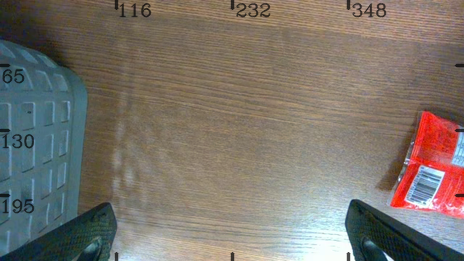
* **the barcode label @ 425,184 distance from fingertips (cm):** 26.8
